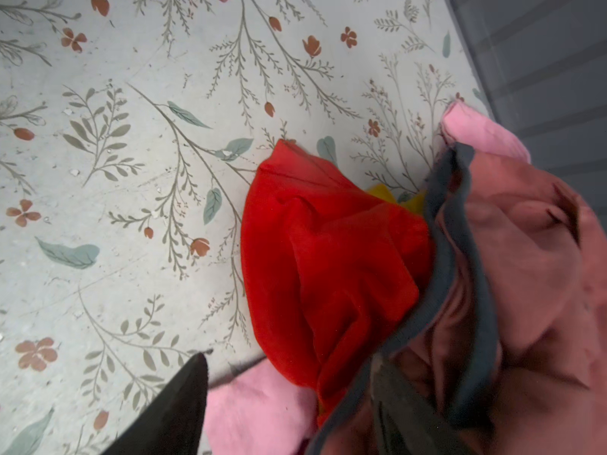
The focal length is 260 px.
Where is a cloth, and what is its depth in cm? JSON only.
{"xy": [326, 256], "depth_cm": 15.2}
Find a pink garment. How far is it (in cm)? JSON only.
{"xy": [255, 413], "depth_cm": 16.7}
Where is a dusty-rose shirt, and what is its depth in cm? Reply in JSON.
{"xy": [530, 256], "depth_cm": 15.2}
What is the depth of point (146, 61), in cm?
15.7
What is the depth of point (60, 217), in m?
0.14
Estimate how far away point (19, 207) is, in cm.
13.1
